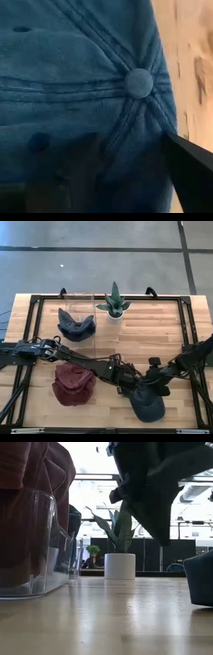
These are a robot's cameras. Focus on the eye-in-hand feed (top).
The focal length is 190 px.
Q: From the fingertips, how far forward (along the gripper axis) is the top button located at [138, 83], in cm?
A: Depth-wise, along the approach, the top button located at [138, 83] lies in front of the fingers by 0.9 cm.
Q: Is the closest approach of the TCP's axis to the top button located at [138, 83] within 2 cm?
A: no
